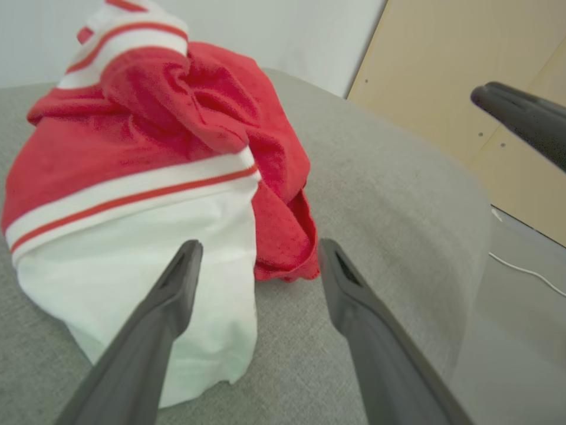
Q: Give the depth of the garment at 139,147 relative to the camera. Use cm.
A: I'd say 10.8cm.
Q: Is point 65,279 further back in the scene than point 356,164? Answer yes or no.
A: No.
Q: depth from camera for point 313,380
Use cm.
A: The camera is 13.7cm from point 313,380.
